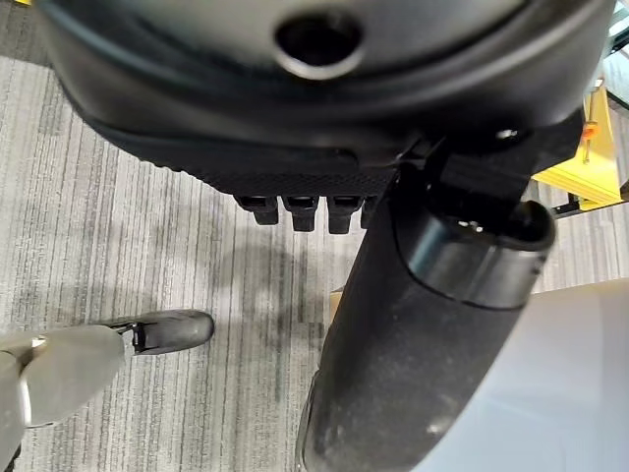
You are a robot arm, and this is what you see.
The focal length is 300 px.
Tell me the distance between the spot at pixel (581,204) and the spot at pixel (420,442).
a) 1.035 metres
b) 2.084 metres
a)
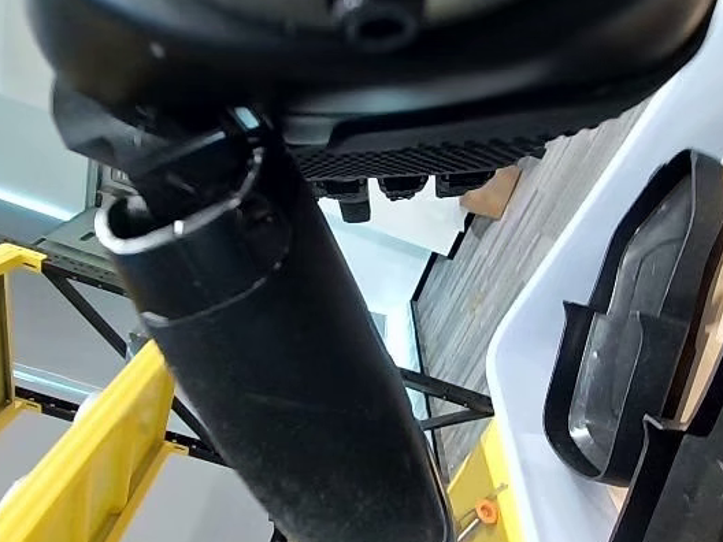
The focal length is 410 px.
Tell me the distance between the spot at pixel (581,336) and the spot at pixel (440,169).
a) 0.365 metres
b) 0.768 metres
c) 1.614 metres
a)
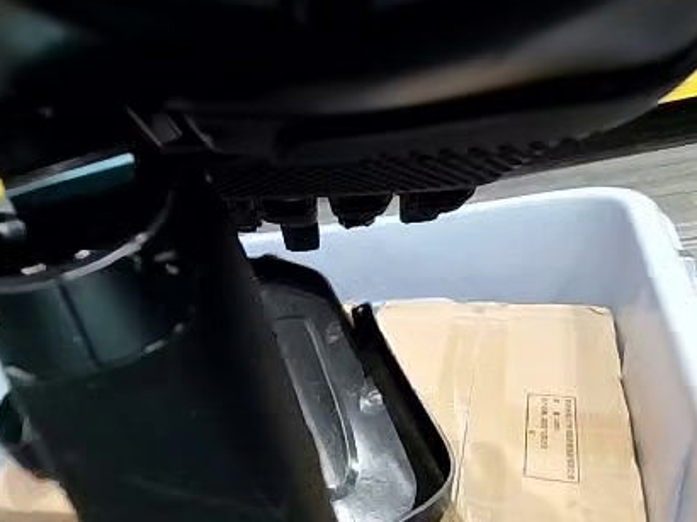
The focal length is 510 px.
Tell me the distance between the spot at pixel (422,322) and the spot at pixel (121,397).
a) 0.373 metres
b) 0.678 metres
a)
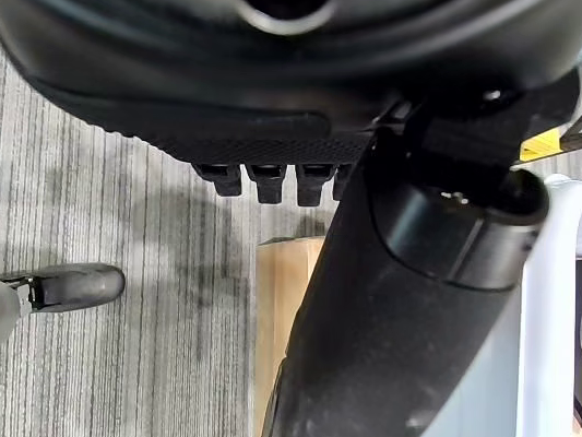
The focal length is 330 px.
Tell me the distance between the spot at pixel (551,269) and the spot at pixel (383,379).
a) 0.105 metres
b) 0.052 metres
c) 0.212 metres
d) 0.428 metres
c)
